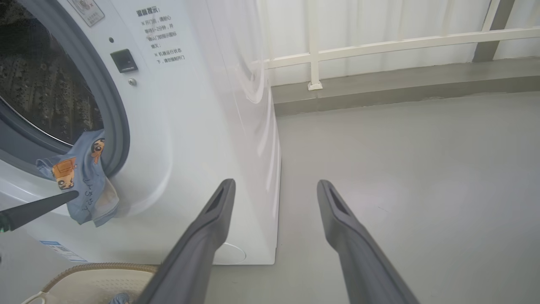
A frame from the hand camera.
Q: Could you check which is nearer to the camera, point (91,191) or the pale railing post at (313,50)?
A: point (91,191)
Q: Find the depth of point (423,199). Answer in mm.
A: 557 millimetres
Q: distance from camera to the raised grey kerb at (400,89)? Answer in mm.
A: 946 millimetres
